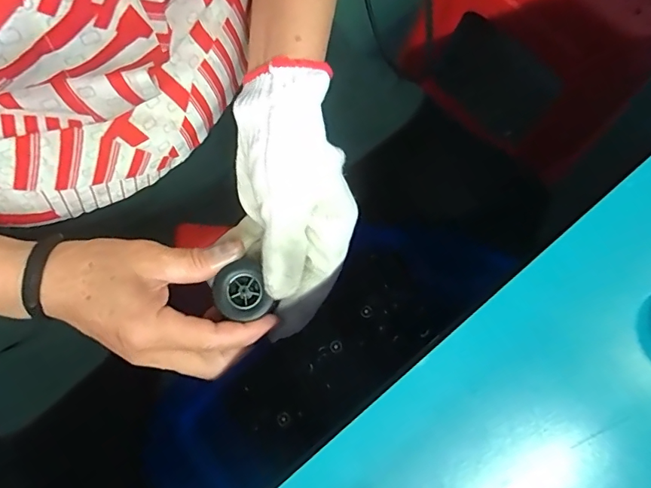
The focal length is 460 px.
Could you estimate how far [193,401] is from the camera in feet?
2.276

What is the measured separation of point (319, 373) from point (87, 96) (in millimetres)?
703

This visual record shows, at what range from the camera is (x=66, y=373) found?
0.493 metres

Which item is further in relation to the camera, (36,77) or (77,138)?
(77,138)

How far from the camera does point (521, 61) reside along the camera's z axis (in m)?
0.588

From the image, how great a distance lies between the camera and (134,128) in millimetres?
277

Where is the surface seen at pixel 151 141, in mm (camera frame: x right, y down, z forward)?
(-107, -63, 289)

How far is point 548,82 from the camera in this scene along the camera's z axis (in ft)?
1.894

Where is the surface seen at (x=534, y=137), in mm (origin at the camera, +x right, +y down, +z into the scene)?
(287, -146, 629)

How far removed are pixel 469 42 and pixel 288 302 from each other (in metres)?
0.497

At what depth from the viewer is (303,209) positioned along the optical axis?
266 mm

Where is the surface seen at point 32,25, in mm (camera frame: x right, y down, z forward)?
(-111, -83, 179)

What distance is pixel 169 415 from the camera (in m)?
0.622

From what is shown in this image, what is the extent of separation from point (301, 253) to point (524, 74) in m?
0.478

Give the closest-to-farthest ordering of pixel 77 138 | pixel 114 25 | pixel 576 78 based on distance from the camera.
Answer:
pixel 114 25 < pixel 77 138 < pixel 576 78

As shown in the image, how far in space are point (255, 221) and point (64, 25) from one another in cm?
14.6

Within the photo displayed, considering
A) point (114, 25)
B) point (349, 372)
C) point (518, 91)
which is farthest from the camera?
point (349, 372)

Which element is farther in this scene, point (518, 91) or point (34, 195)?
point (518, 91)

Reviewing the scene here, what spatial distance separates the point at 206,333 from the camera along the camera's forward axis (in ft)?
0.855

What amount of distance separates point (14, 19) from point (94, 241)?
0.127 m

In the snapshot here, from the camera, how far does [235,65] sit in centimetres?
32.0

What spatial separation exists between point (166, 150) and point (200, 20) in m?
0.082

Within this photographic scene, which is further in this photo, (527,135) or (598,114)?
(527,135)
